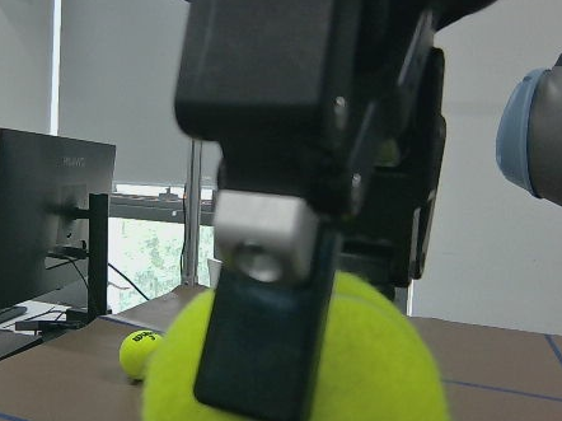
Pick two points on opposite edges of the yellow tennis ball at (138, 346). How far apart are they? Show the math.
Actual size ≈ 6.4 cm
Edge pixels: (126, 373), (147, 329)
Apparent size = sqrt((147 - 126)^2 + (373 - 329)^2) = 49 px
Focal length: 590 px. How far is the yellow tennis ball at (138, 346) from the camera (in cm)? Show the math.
Distance from the camera = focal length * actual size / apparent size = 590 * 6.4 / 49 = 77.1 cm
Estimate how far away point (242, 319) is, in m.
0.111
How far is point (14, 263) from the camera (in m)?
1.038
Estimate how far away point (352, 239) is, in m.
0.195
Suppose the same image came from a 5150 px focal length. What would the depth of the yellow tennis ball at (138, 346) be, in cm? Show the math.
Distance from the camera = focal length * actual size / apparent size = 5150 * 6.4 / 49 = 672.7 cm
